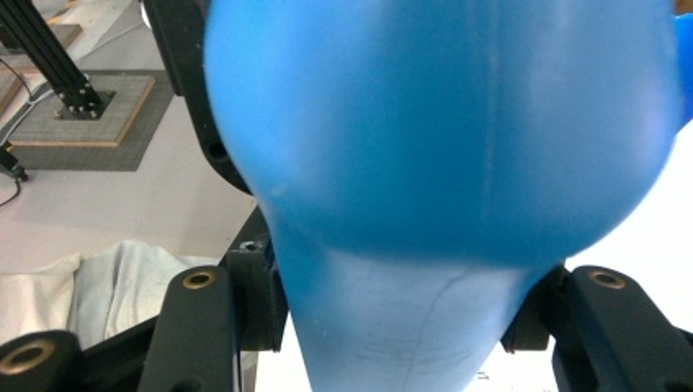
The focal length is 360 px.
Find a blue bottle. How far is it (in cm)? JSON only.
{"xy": [448, 129], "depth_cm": 4.0}
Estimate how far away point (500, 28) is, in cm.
3.7
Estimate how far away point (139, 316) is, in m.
0.40
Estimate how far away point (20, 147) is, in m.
1.35
